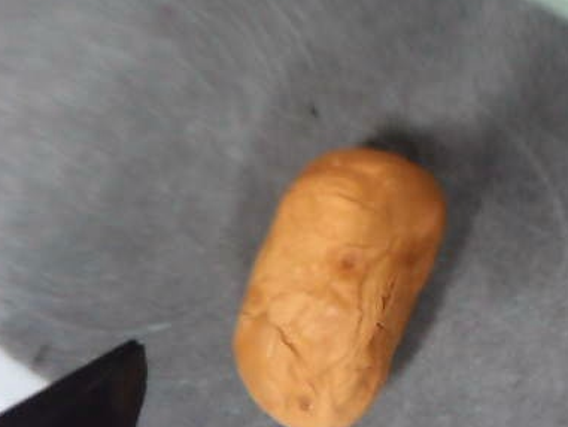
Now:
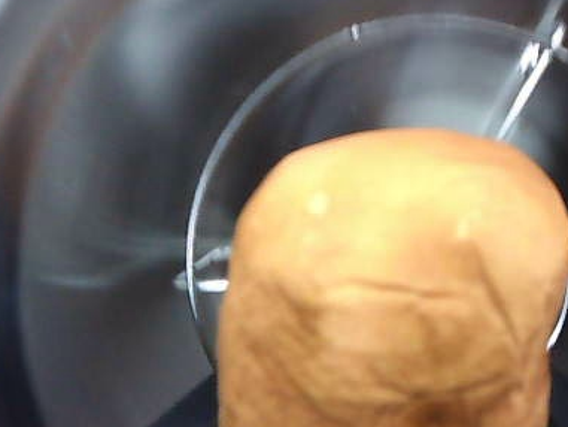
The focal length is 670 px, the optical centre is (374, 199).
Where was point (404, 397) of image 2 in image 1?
moved
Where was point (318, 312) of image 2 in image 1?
moved
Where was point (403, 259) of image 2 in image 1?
moved
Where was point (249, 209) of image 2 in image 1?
moved
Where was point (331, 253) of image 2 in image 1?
moved
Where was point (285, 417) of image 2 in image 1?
moved
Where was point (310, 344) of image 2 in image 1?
moved
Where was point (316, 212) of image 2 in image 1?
moved
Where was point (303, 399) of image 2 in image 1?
moved
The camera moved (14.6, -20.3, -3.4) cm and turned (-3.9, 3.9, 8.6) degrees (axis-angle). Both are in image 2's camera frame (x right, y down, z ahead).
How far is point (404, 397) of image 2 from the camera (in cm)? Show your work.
Same point in image 1: it moved, so can't triangulate
Depth ≈ 7.5 cm
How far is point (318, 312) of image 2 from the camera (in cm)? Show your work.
Same point in image 1: it moved, so can't triangulate
Depth ≈ 7.7 cm
